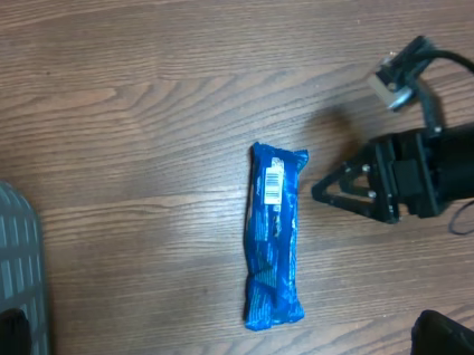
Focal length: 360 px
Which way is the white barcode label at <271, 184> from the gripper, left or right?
Right
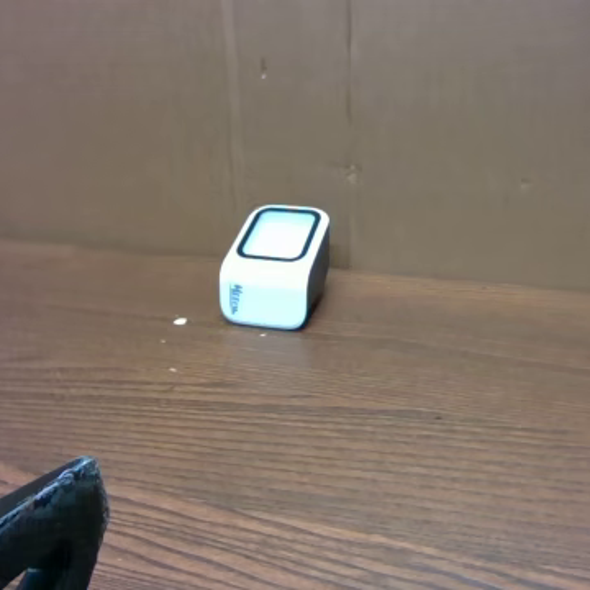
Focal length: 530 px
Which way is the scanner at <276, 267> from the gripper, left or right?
Left
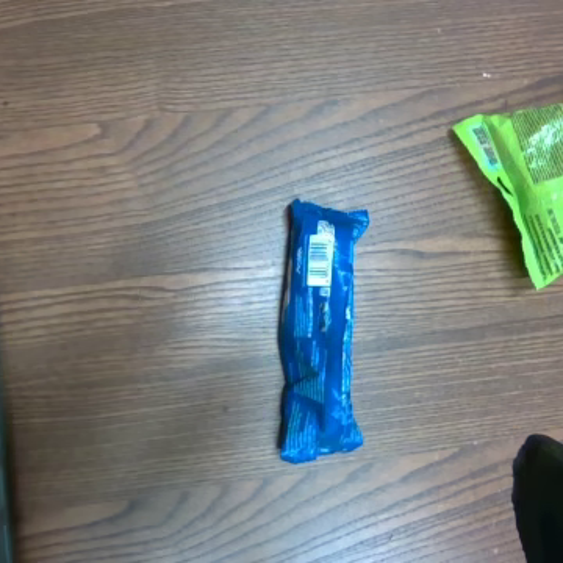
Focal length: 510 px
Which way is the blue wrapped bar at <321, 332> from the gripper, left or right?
Right
